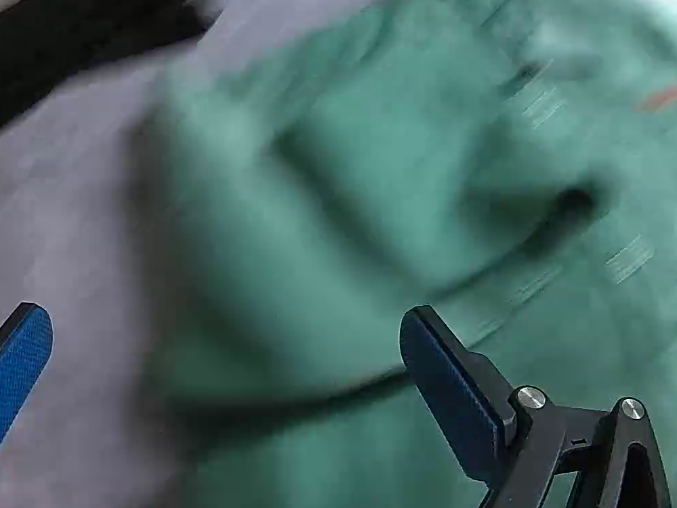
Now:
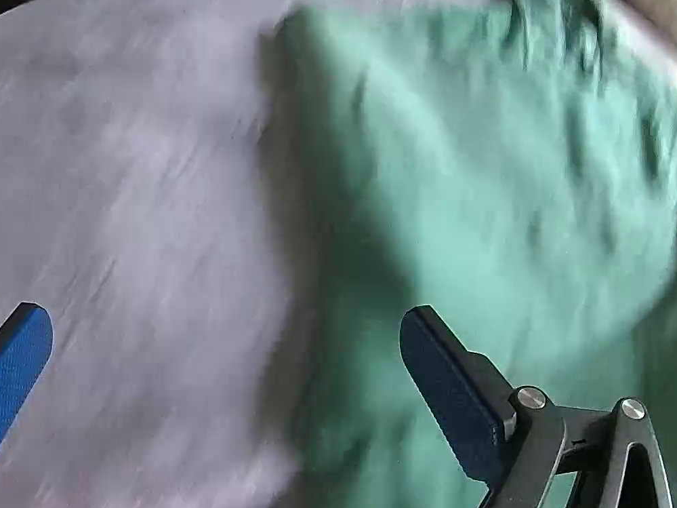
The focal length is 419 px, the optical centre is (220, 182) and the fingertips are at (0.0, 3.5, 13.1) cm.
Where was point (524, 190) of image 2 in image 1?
[413, 174]
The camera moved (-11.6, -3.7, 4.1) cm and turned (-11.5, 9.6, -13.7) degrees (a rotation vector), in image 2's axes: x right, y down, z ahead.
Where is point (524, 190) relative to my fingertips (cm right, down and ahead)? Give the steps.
In image 1: (413, 174)
Lens distortion: too large to triangulate
Estimated depth ≈ 20.5 cm
Right of the camera ≈ 18.4 cm
Down from the camera ≈ 0.5 cm
From the fingertips = (right, down, depth) - fingertips = (18.4, 0.5, 20.5) - (0.0, 3.5, 13.1) = (18.4, -3.0, 7.4) cm
Between the fingers? no
